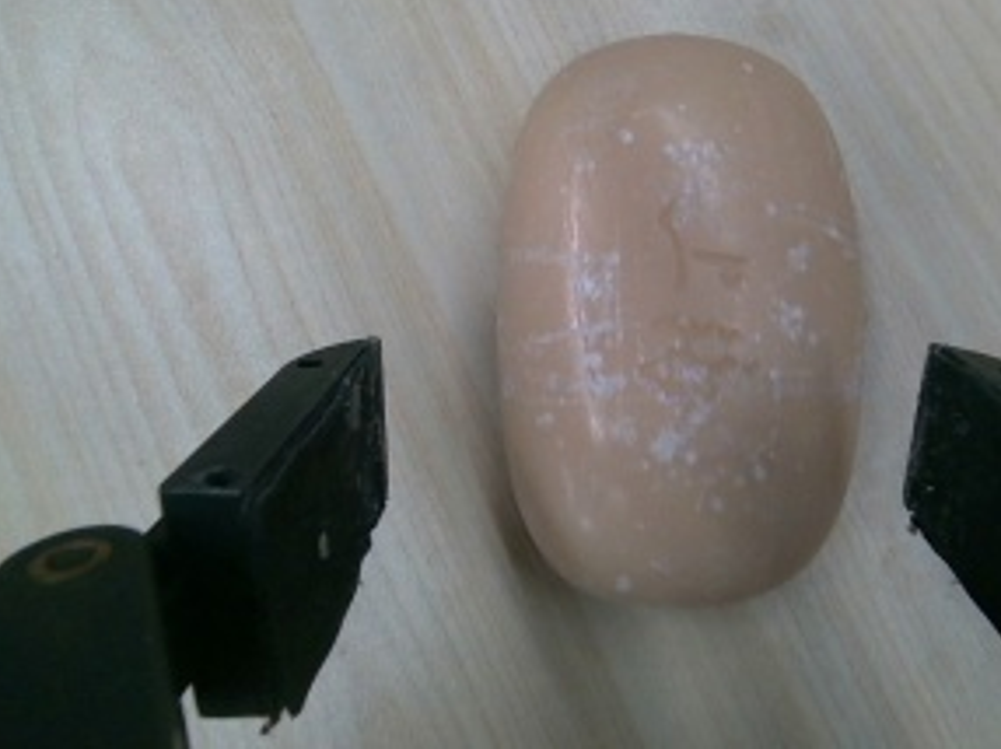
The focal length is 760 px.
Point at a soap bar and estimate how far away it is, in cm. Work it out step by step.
Location: (680, 285)
Opposite edges: (680, 36), (680, 603)
Size in pixels = 603 - 36 = 567 px
Physical size: about 8.9 cm
Depth = focal length * physical size / size in pixels = 760 * 8.9 / 567 = 11.9 cm
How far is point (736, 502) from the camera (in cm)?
11.1
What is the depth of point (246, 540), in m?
0.064
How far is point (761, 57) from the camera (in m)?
0.123
